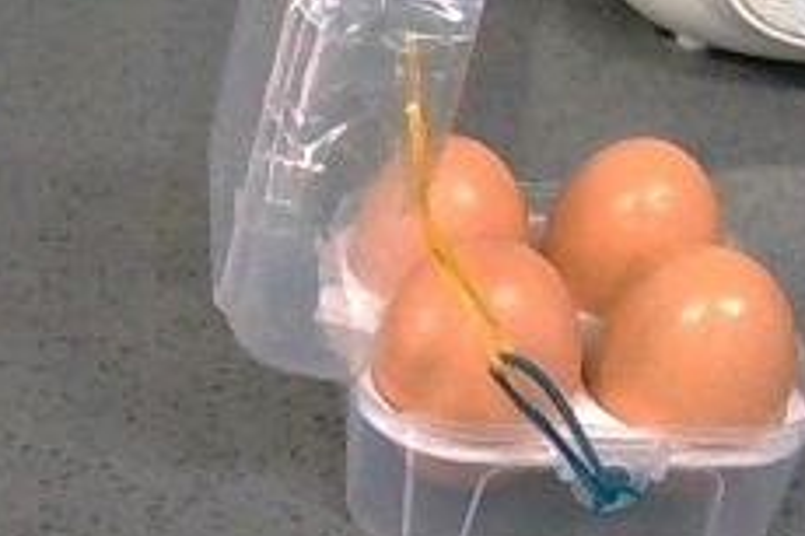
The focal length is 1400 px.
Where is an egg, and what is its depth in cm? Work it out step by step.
Position in the image: (698, 345)
Endpoints: (596, 339), (796, 339)
Size in the image = 796 - 596 = 200 px
Actual size: about 3.9 cm
Distance = focal length * actual size / size in the image = 1400 * 3.9 / 200 = 27.3 cm
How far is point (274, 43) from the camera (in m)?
0.247
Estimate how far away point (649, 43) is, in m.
0.560
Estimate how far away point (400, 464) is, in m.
0.279
